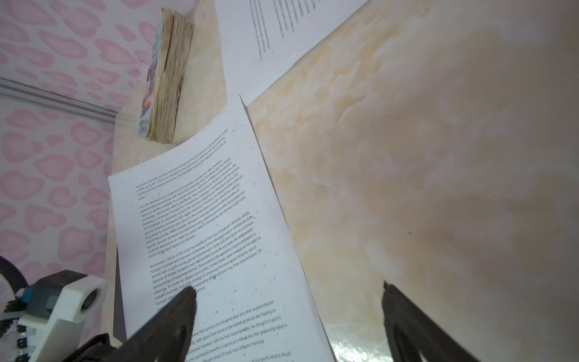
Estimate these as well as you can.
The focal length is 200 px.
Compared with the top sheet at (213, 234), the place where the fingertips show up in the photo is lower.
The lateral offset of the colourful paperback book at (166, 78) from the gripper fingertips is 19.2 cm to the left.
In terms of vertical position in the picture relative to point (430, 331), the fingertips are further up.
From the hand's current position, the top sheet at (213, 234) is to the left.
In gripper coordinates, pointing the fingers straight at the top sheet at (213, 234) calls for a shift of 8.8 cm to the left and 7.7 cm down.
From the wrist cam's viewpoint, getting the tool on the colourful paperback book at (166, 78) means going up.
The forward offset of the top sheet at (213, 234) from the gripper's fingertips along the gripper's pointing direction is 13.2 cm.
